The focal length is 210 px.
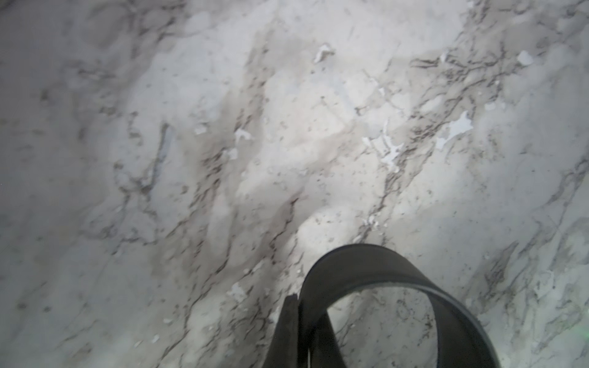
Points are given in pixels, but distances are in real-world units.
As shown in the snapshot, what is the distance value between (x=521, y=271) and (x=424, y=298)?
0.323 feet

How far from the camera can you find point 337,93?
11.9 cm

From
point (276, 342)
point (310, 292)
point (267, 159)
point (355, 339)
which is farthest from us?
point (355, 339)

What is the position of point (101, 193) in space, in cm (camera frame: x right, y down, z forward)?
(-9.1, 0.2, 9.6)

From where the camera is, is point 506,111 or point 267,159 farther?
point 506,111

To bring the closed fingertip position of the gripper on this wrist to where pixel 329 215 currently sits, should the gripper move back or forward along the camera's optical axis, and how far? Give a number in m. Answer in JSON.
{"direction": "forward", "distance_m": 0.029}

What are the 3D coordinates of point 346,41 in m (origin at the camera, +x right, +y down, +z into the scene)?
(0.028, -0.078, 0.118)

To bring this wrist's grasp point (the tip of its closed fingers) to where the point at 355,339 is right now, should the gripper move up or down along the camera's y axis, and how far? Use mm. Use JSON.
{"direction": "down", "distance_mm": 43}

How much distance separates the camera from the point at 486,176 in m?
0.152

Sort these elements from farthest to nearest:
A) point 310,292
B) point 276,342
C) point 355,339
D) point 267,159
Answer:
point 355,339
point 267,159
point 310,292
point 276,342

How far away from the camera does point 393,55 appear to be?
126mm

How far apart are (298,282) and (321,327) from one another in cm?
5.1

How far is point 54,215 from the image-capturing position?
92mm

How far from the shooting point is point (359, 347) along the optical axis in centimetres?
13.7

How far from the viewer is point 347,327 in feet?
0.438

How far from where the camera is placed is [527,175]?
0.163 metres

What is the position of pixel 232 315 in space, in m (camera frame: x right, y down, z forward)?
(-0.036, 0.067, 0.115)

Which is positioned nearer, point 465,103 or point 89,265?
point 89,265

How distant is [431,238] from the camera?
0.144m

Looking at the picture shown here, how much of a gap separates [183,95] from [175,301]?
98mm

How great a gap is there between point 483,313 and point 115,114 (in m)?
0.272

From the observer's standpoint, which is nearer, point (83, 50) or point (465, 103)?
point (83, 50)

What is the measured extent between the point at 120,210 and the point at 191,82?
6.7 cm

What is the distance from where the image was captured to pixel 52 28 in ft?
0.286

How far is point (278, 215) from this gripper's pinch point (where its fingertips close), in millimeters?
43

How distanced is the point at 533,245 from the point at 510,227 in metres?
0.033

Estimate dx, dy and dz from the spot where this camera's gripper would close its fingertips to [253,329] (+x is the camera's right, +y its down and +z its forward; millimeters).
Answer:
(-25, 26, 23)
